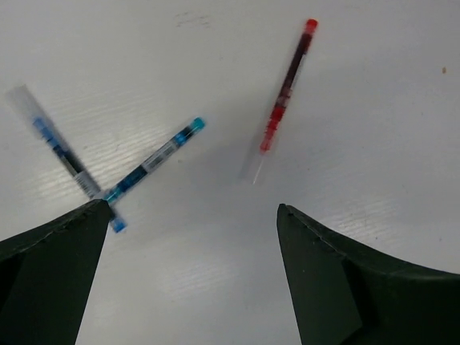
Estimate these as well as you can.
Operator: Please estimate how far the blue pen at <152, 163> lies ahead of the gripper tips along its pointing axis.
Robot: 8.3cm
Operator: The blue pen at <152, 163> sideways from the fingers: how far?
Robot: 3.5cm to the left
